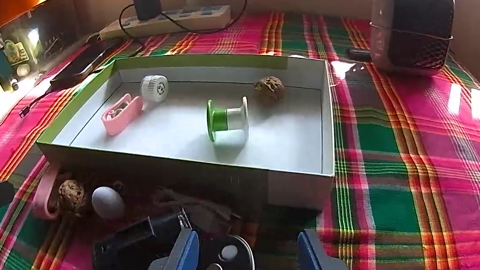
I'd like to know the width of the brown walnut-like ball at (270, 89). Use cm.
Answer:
2.7 cm.
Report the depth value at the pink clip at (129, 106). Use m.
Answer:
0.233 m.
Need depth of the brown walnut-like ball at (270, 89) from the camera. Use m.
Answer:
0.226 m.
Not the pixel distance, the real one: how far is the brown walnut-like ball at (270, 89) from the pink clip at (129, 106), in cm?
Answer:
13.2 cm.
